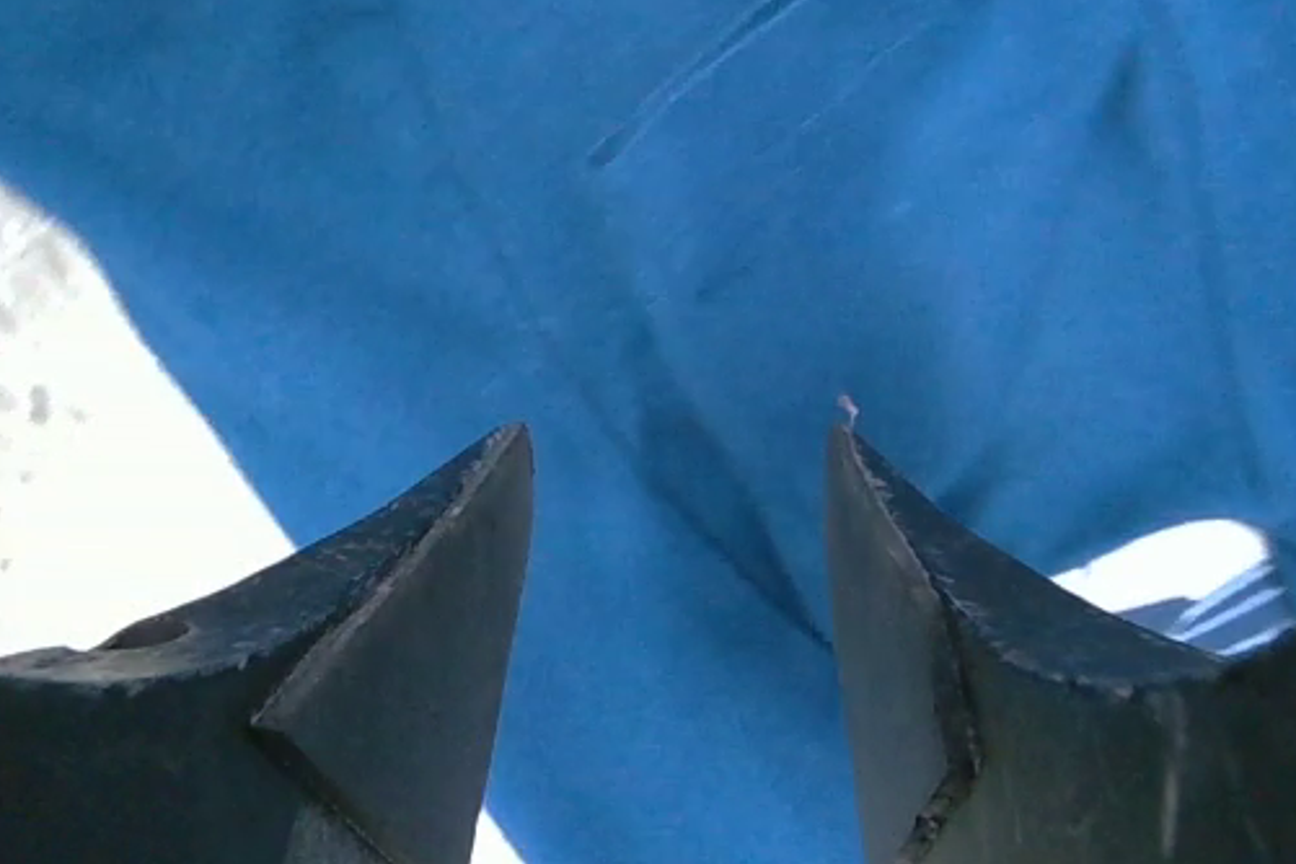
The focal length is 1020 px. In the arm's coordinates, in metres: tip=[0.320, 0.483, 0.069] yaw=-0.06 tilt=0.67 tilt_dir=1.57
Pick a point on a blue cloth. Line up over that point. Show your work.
Blue cloth: at (645, 84)
Going straight down, the gripper lands at: (692, 379)
Offset right in the picture ≈ -0.008 m
Offset up in the picture ≈ 0.053 m
Picture right, in the arm's axes = (cos(yaw), sin(yaw)) = (cos(-0.06), sin(-0.06)) = (0.998, -0.060)
Picture up, in the arm's axes = (-sin(yaw), cos(yaw)) = (0.060, 0.998)
Move = offset right * picture right + offset up * picture up = -0.008 * (0.998, -0.060) + 0.053 * (0.060, 0.998) = (-0.005, 0.053) m
Target = tip + move = (0.320, 0.483) + (-0.005, 0.053) = (0.315, 0.536) m
Length of the move = sqrt((-0.005)^2 + 0.053^2) = 0.053 m
Lined up to begin with (within 0.02 m)? 0.053 >= 0.02, so no
